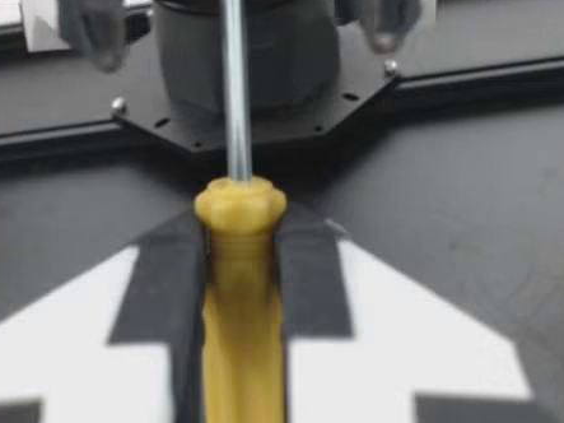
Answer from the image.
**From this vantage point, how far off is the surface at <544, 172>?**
51 cm

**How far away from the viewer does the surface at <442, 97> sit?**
58 cm

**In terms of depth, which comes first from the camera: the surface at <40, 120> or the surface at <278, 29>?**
the surface at <278, 29>

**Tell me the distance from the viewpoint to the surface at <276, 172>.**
54 cm

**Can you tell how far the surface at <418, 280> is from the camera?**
45 cm

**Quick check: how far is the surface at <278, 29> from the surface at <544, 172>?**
19 cm

